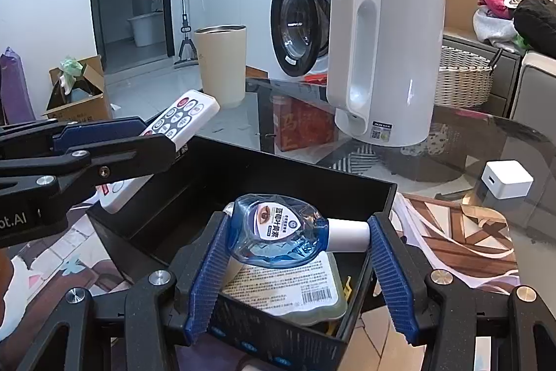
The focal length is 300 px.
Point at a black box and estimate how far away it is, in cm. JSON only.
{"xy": [172, 209], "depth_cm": 23.8}
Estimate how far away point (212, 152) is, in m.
0.248
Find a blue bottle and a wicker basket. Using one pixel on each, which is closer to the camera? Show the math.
Blue bottle: at (276, 231), depth ≈ 10.8 cm
Wicker basket: at (464, 80), depth ≈ 82.3 cm
Compare the depths: 10.8 < 82.3
Closer to the camera: blue bottle
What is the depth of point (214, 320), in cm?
14.3
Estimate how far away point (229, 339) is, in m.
0.152
